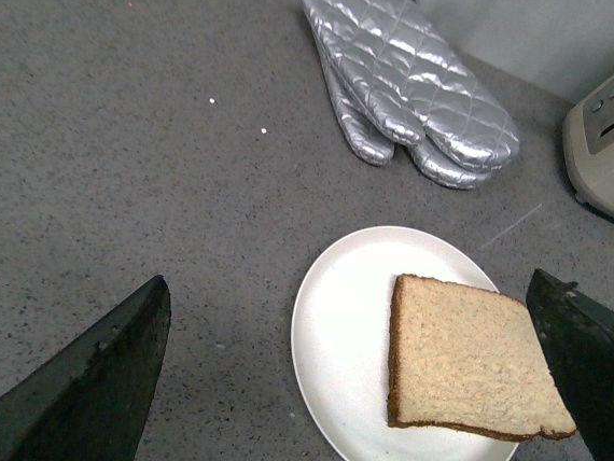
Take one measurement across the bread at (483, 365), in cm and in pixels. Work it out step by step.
Real size ≈ 10.7 cm
Edge pixels: (475, 432), (492, 292)
Size in the image = √((492 - 475)² + (432 - 292)²) = 141 px
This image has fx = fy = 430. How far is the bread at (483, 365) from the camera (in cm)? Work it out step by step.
Depth = focal length × real size / size in the image = 430 × 10.7 / 141 = 32.6 cm
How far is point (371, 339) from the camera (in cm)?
31.8
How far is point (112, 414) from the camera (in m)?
0.07
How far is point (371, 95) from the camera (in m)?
0.39
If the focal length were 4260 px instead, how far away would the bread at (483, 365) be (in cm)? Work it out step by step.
Depth = focal length × real size / size in the image = 4260 × 10.7 / 141 = 323.3 cm
